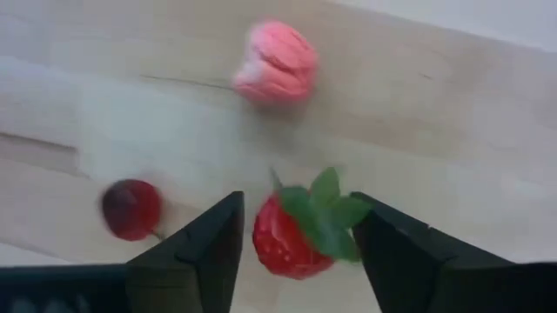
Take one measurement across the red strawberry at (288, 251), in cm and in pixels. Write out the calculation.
Actual span ≈ 2.7 cm
Edges: (257, 214), (309, 276)
Span in pixels = √((309 - 257)² + (276 - 214)²) = 81 px
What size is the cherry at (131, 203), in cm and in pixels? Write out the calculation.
Actual span ≈ 2.4 cm
Edges: (131, 179), (131, 240)
Span in pixels = 240 - 179 = 61 px
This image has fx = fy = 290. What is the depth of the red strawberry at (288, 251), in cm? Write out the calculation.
Distance from the camera = focal length × actual span / span in pixels = 290 × 2.7 / 81 = 9.7 cm
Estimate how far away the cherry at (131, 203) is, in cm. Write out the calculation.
Distance from the camera = focal length × actual span / span in pixels = 290 × 2.4 / 61 = 11.4 cm
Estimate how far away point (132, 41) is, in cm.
10.4
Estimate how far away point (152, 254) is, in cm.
6.1
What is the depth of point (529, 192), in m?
0.10
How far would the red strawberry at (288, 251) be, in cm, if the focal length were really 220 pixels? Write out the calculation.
Distance from the camera = focal length × actual span / span in pixels = 220 × 2.7 / 81 = 7.3 cm
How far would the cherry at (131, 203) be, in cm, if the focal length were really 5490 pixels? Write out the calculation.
Distance from the camera = focal length × actual span / span in pixels = 5490 × 2.4 / 61 = 216.0 cm
